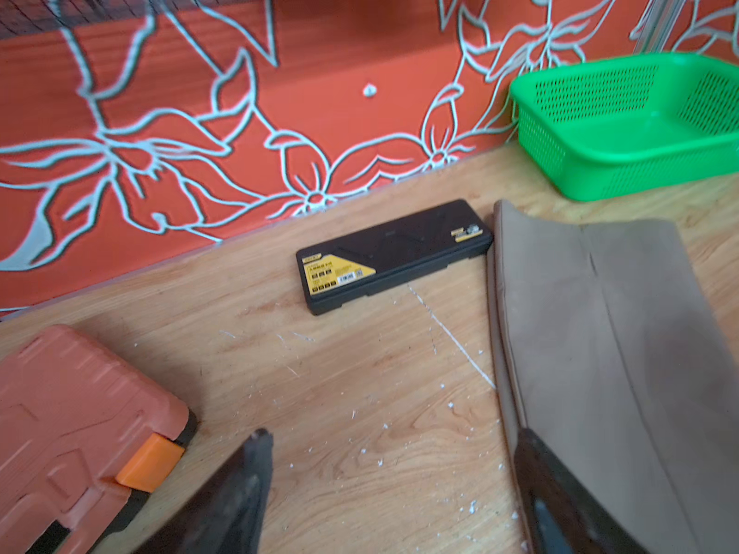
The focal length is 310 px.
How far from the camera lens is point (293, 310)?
0.382 metres

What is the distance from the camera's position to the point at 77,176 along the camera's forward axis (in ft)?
1.252

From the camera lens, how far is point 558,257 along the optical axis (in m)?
0.380

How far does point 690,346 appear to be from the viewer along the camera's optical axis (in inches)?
11.46

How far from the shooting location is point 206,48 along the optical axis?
13.64 inches

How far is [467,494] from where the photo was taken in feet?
0.818

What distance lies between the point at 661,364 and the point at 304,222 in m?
0.459

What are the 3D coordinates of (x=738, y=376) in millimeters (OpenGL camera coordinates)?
(354, -90, -268)

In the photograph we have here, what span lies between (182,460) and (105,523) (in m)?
0.056

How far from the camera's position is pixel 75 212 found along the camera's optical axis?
0.403m

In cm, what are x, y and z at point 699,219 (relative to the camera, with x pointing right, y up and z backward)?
(46.0, 7.5, -38.8)

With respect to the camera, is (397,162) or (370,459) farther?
(397,162)

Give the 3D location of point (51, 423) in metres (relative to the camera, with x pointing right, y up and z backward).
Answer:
(-0.247, -0.107, -0.272)

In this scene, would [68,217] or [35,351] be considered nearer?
[35,351]

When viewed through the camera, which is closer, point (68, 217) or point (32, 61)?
point (32, 61)

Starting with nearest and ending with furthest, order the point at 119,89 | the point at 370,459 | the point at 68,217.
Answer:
1. the point at 370,459
2. the point at 119,89
3. the point at 68,217

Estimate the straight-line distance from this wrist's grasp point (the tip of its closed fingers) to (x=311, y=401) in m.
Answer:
0.236

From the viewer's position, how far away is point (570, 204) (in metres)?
0.435

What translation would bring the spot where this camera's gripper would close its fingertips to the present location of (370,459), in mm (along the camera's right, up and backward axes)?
(-7, -101, -179)

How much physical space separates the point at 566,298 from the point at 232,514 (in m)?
0.373

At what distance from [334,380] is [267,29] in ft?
1.205

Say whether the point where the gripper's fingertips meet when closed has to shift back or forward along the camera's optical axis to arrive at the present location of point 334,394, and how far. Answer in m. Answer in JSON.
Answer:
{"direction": "forward", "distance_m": 0.218}

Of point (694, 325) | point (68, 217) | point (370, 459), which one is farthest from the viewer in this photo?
point (68, 217)

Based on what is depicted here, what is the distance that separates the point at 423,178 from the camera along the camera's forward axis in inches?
20.16

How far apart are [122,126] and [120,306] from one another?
0.658ft

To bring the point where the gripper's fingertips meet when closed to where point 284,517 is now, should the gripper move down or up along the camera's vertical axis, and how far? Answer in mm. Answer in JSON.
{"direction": "down", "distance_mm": 131}

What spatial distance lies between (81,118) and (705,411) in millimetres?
667
